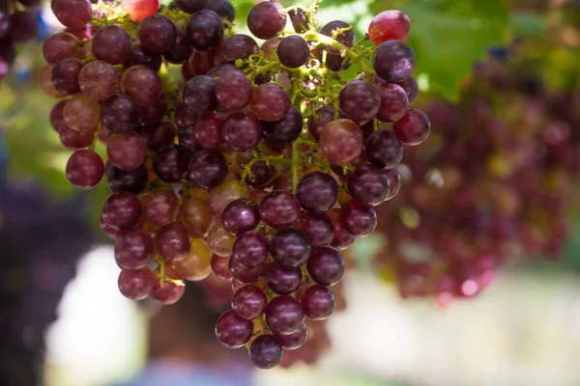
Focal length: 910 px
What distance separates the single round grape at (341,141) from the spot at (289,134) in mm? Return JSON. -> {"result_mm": 26}
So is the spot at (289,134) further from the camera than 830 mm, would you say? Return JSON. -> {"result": false}
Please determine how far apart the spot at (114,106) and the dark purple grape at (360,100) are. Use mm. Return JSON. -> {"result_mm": 106}
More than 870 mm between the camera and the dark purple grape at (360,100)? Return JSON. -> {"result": false}
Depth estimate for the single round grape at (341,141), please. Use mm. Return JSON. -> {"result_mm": 369}
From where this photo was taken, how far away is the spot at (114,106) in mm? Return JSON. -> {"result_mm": 391}
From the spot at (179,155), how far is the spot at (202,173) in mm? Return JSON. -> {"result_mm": 28}
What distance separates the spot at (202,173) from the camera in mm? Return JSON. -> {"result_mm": 393}
